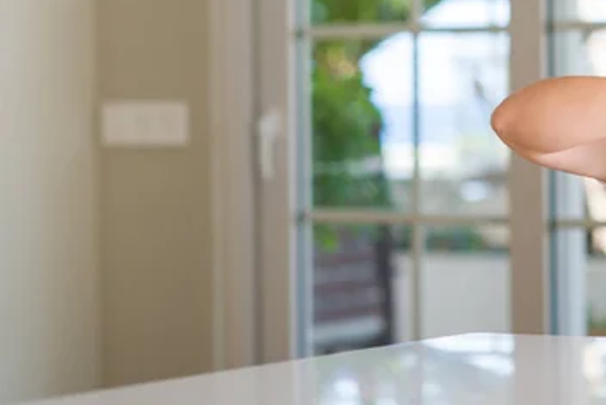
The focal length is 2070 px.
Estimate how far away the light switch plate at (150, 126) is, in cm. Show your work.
Edge pixels: (100, 123), (189, 123)
True span ≈ 17.8 cm
Span in the image = 189 − 100 = 89 px
Depth = focal length × true span ÷ span in the image = 2070 × 17.8 ÷ 89 = 414.0 cm
